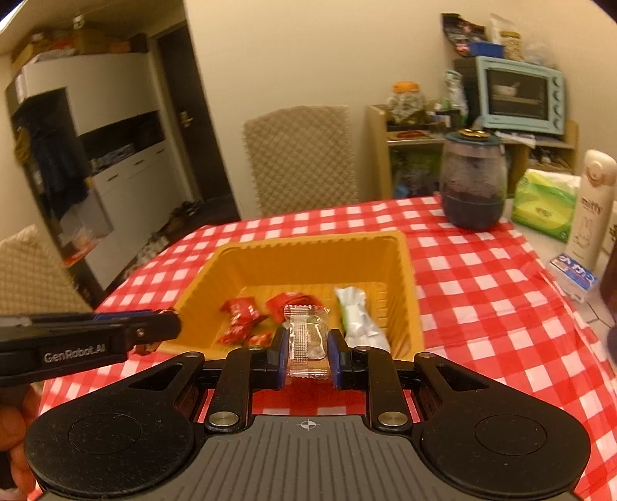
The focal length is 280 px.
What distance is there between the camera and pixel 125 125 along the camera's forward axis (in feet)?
6.921

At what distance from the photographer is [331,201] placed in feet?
3.887

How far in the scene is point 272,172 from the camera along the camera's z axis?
44.76 inches

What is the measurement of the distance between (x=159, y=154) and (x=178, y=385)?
10.278 ft

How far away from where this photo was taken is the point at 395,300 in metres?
0.315

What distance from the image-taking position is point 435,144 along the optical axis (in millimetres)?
1211

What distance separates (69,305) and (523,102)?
192.6 centimetres

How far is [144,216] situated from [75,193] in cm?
77.8

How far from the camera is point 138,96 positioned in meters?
2.127

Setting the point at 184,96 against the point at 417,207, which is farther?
the point at 184,96

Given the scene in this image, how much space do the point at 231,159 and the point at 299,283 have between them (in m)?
1.159

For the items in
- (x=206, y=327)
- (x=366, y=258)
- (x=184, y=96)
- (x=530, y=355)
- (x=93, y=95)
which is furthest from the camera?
(x=184, y=96)

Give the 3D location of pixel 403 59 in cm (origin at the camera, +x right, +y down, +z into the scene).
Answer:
(43.3, -93.3, 100.3)

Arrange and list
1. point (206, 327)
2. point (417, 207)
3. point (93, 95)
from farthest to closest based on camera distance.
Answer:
point (93, 95)
point (417, 207)
point (206, 327)

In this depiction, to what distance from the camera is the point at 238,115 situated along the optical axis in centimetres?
122.8

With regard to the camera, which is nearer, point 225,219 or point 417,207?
point 417,207

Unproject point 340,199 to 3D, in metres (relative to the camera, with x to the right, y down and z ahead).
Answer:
(0.136, -0.276, 1.177)

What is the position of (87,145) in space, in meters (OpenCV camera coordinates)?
(-1.819, -0.992, 1.701)

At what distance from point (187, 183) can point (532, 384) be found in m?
3.392

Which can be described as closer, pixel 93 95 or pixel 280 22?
pixel 280 22

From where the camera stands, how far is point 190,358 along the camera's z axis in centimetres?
8.7

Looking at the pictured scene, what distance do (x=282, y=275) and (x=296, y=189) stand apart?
817mm

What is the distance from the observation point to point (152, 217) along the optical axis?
246.4 centimetres
